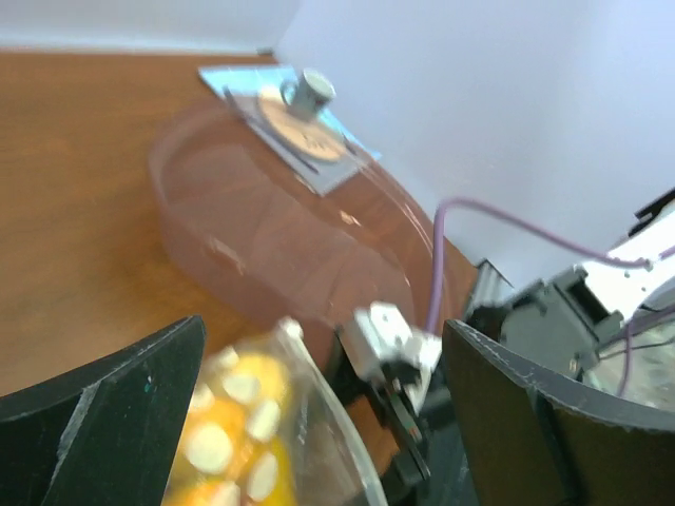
1. Between the point at column 573, row 436 and the point at column 194, row 227, how much farther out is the latter? Round it.
~17 in.
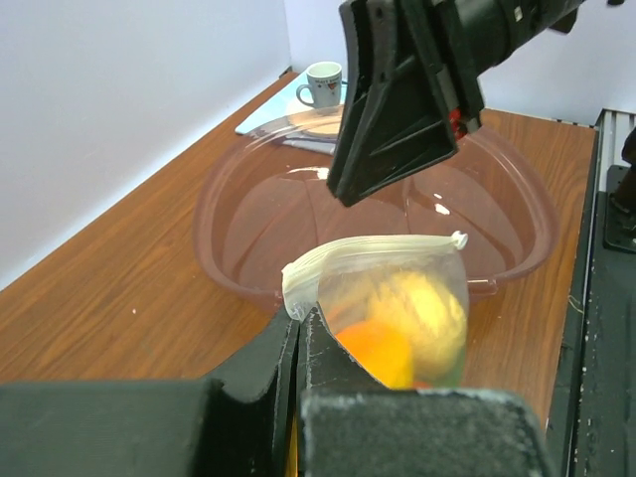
2. Between the point at column 357, row 152 and the point at column 67, row 162, how much farther out is the latter? Round it.
~14 in.
